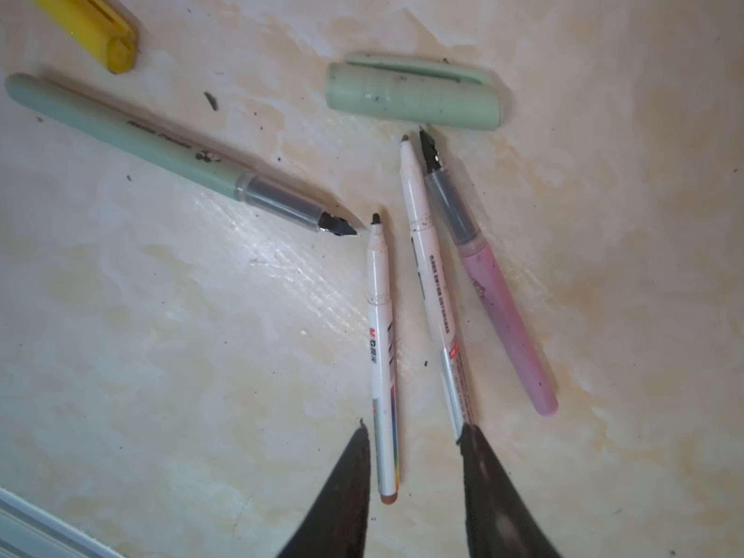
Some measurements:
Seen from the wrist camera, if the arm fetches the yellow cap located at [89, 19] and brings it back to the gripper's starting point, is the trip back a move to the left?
No

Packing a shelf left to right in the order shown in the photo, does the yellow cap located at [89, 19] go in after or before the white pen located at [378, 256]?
Before

